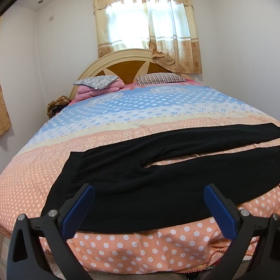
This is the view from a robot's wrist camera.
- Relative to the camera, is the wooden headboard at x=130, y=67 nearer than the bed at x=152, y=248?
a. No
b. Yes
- a. No
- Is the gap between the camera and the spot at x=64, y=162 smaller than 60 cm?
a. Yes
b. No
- a. Yes
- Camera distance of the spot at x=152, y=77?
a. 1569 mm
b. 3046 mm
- a. 1569 mm
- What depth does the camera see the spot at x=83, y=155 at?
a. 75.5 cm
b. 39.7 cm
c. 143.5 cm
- b. 39.7 cm
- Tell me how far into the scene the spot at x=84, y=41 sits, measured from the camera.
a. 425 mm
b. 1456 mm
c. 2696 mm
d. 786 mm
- b. 1456 mm
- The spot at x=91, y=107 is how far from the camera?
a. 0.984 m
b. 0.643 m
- a. 0.984 m
